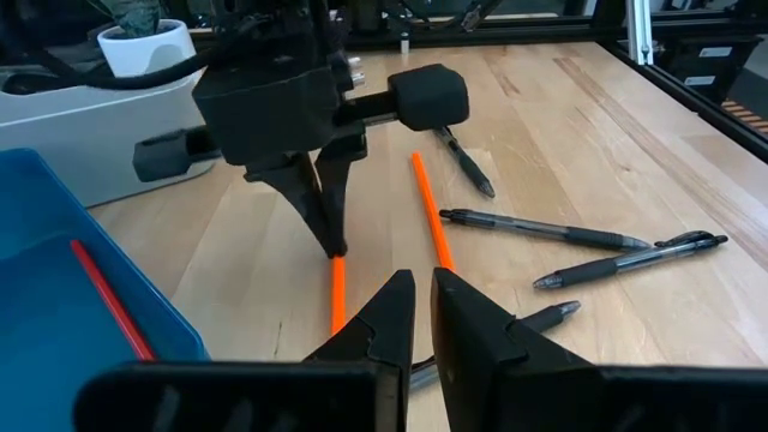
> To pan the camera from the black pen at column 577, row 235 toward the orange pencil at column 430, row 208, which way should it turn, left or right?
left
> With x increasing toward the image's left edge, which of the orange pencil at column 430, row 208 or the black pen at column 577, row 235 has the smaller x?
the black pen
